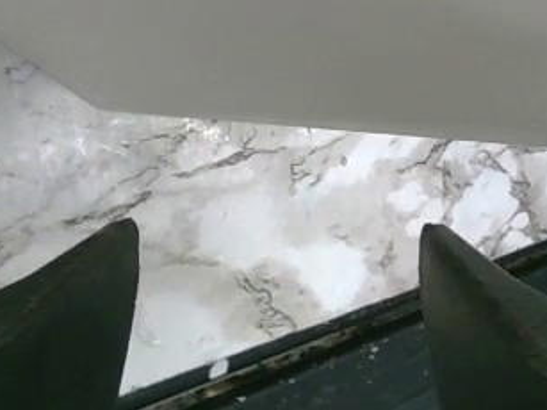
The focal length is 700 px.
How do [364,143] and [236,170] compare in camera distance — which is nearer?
[236,170]

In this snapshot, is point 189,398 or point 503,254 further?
point 503,254

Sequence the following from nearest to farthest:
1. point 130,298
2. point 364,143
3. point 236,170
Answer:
point 130,298
point 236,170
point 364,143

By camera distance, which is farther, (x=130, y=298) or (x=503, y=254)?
(x=503, y=254)

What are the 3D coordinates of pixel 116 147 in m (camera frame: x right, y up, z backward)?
(-0.050, 0.019, -0.226)

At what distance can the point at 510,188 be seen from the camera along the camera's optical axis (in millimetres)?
369

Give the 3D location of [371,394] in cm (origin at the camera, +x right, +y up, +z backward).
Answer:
(4.7, -9.0, -33.9)

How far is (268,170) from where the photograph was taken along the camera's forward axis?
266 mm

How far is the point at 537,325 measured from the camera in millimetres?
89

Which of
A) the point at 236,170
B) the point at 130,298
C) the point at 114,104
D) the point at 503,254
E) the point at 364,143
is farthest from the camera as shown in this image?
the point at 503,254

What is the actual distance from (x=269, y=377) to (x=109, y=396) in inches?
6.69

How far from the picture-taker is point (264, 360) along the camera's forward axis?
0.953ft

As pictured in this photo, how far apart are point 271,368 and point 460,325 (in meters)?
0.19

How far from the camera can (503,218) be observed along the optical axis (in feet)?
1.22

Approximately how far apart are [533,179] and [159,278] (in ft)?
0.76

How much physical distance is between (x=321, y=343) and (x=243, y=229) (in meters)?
0.07

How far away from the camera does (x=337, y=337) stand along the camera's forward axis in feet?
1.03

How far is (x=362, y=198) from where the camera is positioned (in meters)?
0.30

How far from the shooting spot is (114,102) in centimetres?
20.4

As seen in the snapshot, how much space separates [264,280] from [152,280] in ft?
0.16

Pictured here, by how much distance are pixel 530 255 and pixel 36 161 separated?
0.955 feet

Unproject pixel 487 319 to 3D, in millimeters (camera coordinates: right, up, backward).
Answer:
(29, -16, -95)

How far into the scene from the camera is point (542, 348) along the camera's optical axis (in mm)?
81
